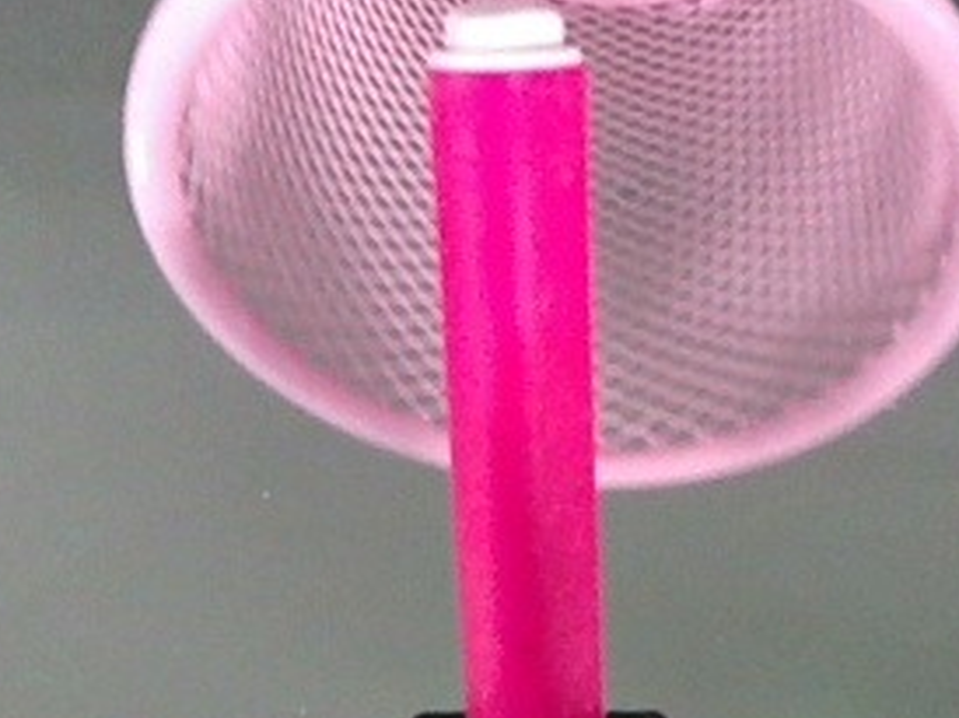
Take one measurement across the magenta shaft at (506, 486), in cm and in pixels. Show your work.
Actual size ≈ 1.4 cm
Endpoints: (453, 488), (593, 483)
Size in the image = √((593 - 453)² + (488 - 483)²) = 140 px
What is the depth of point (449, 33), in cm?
11.8
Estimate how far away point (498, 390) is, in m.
0.13
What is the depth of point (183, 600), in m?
0.40
